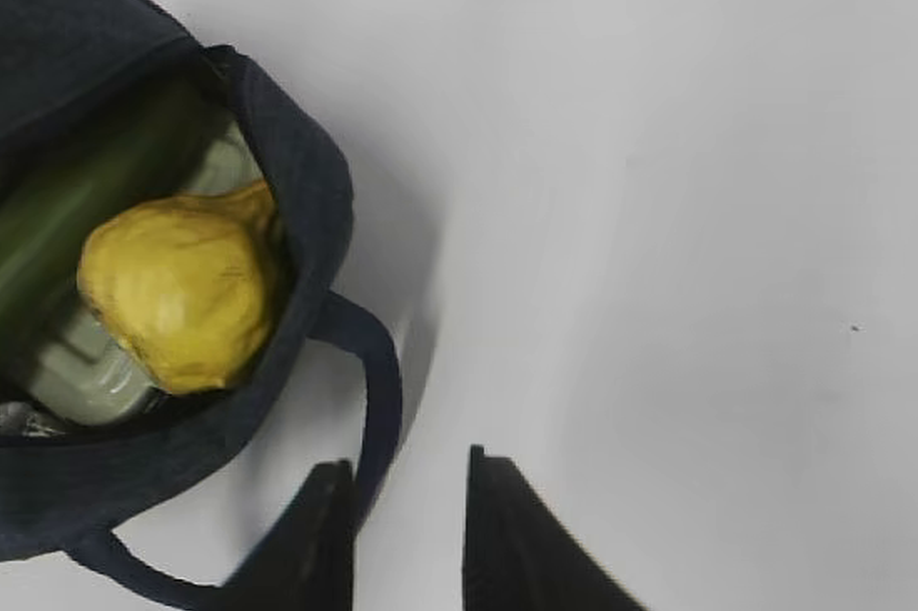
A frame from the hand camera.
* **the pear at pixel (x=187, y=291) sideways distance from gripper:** Left 6.6 cm.
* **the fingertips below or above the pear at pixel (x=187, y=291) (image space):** Below.
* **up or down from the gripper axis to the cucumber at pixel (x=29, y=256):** Down.
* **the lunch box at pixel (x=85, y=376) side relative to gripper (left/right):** Left.
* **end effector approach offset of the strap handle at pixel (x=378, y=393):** 19.6 cm.
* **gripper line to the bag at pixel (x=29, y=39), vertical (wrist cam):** Up 5.1 cm.
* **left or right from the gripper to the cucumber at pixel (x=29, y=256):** Left.
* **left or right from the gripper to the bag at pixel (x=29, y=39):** Left.
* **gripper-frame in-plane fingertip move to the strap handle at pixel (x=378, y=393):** Left 0.9 cm, down 8.3 cm.
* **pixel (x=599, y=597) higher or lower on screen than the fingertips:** Lower.
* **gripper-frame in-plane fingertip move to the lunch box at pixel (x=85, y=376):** Left 12.1 cm, down 7.0 cm.
